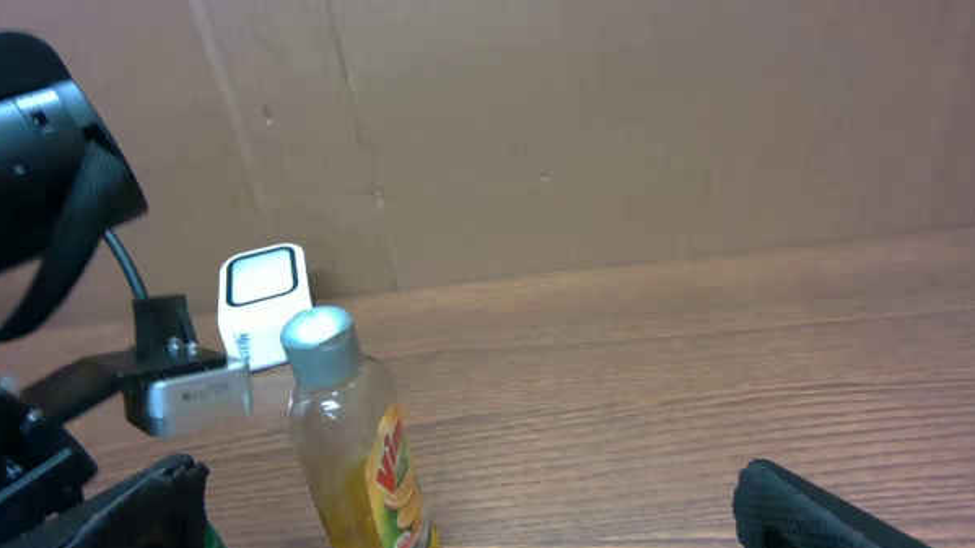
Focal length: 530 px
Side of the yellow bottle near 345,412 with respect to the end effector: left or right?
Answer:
The answer is left.
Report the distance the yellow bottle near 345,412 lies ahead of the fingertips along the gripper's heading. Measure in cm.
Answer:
11.3 cm along the approach axis.
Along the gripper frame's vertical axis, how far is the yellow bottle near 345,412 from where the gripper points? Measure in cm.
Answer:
It's 7.1 cm down.
